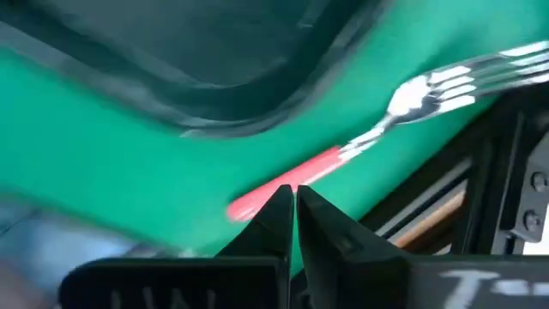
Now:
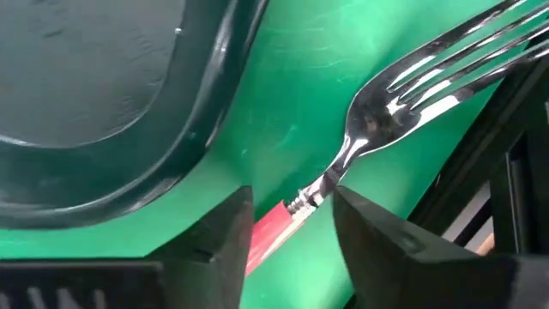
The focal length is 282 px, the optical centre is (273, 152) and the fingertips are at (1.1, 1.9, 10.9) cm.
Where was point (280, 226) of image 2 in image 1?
[330, 161]
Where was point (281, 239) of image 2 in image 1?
[330, 169]
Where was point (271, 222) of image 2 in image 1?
[325, 158]
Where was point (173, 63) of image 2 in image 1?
[303, 46]
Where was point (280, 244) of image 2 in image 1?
[328, 173]
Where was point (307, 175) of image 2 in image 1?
[356, 131]
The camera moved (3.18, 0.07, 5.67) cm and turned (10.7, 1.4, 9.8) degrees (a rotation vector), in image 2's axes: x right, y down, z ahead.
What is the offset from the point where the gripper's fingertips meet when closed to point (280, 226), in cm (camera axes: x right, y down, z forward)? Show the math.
Match in image 1: (330, 161)
Lens distortion: small
With the camera's turn undone = (330, 161) rotated by (-10.7, -1.4, -9.8) degrees = (329, 205)
Shift in x = 329 - 280 = 49 px
Pixels from centre = 329 - 273 = 56 px
Depth = (focal length * move right - pixels from centre * move ahead) / shift = (282 * 3.18 - 56 * 5.67) / 49 = (896.76 - 317.52) / 49 = 579.24 / 49 = 11.8 cm
Right of the camera = (x - centre x) * depth / focal length = (280 - 273) * 11.8 / 282 = 0.3 cm
Down from the camera = (y - centre y) * depth / focal length = (226 - 152) * 11.8 / 282 = 3.1 cm
From the fingertips = (right, down, depth) - fingertips = (0.3, 3.1, 11.8) - (1.1, 1.9, 10.9) = (-0.8, 1.2, 0.9) cm
Between the fingers? maybe
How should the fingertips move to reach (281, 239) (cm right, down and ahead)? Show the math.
Match in image 1: (330, 169)
Lens distortion: small
With the camera's turn undone = (330, 169) rotated by (-10.7, -1.4, -9.8) degrees = (331, 213)
Shift in x = 331 - 281 = 50 px
Pixels from centre = 331 - 273 = 58 px
Depth = (focal length * move right - pixels from centre * move ahead) / shift = (282 * 3.18 - 58 * 5.67) / 50 = (896.76 - 328.86) / 50 = 567.9 / 50 = 11.4 cm
Right of the camera = (x - centre x) * depth / focal length = (281 - 273) * 11.4 / 282 = 0.3 cm
Down from the camera = (y - centre y) * depth / focal length = (239 - 152) * 11.4 / 282 = 3.5 cm
From the fingertips = (right, down, depth) - fingertips = (0.3, 3.5, 11.4) - (1.1, 1.9, 10.9) = (-0.8, 1.6, 0.5) cm
Between the fingers? maybe
